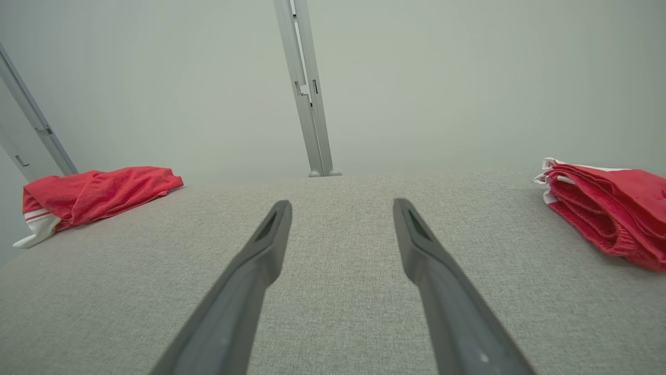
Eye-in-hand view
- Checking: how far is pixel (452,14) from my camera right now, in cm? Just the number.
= 55.2
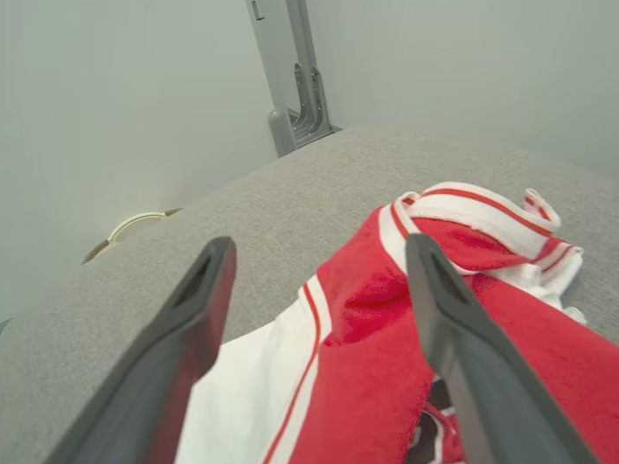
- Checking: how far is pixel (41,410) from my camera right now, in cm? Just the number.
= 28.0
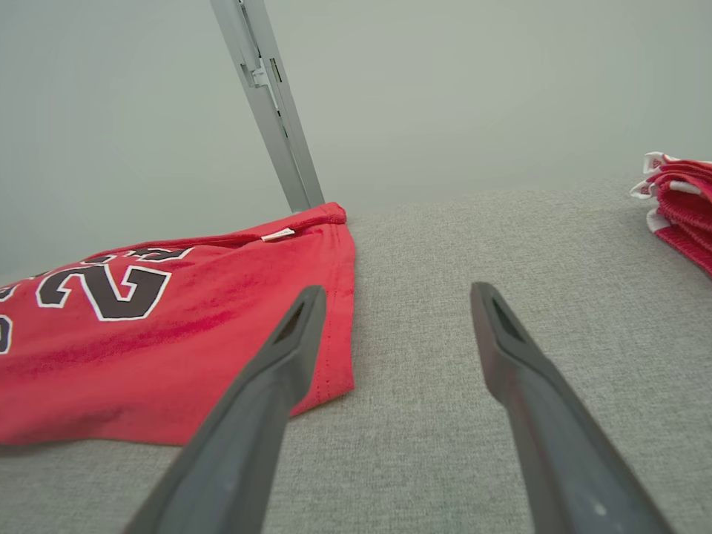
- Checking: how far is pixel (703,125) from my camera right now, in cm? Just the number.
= 54.8
